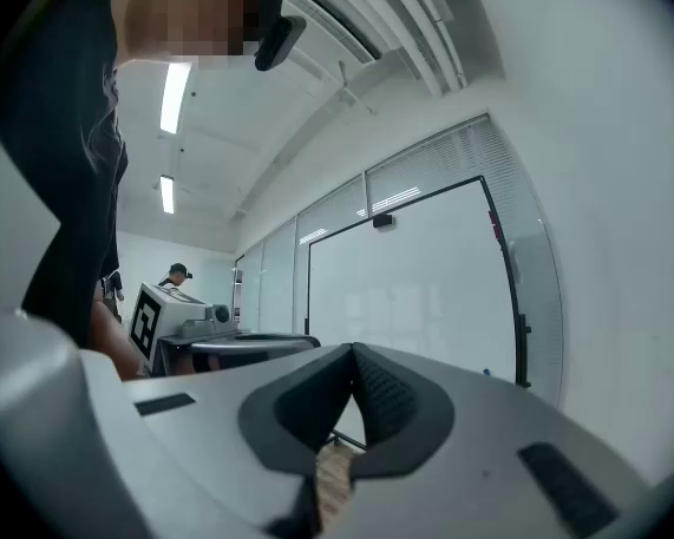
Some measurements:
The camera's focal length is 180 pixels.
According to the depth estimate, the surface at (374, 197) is 1.40 metres from the camera.
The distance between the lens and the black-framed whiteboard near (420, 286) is 0.75 metres.
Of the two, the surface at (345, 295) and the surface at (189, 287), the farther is the surface at (189, 287).
